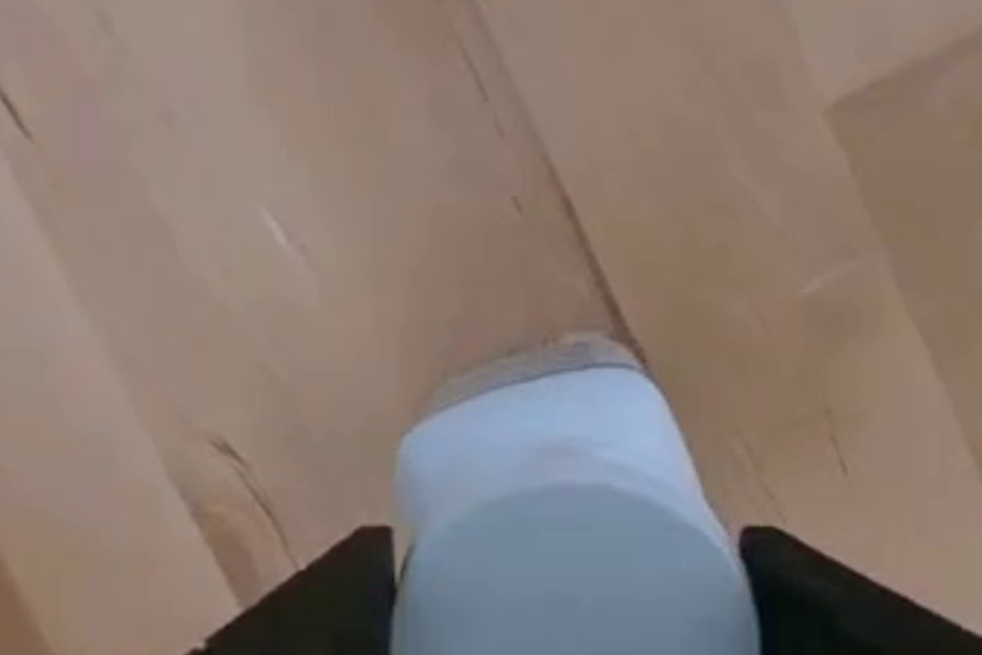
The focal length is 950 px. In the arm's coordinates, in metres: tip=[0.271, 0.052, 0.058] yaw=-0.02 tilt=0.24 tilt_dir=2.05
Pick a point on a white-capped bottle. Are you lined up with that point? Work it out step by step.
White-capped bottle: at (577, 635)
Going straight down, the gripper lands at: (578, 560)
Error right in the picture ≈ 0.000 m
Error up in the picture ≈ -0.003 m
Picture right, in the arm's axes = (cos(yaw), sin(yaw)) = (cos(-0.02), sin(-0.02)) = (1.000, -0.020)
Picture up, in the arm's axes = (-sin(yaw), cos(yaw)) = (0.020, 1.000)
Move = error right * picture right + error up * picture up = 0.000 * (1.000, -0.020) + (-0.003) * (0.020, 1.000) = (0.000, -0.003) m
Goal = tip + move = (0.271, 0.052) + (0.000, -0.003) = (0.271, 0.049) m
Distance to move = sqrt(0.000^2 + (-0.003)^2) = 0.003 m
Lined up (within 0.02 m)? 0.003 < 0.02, so yes
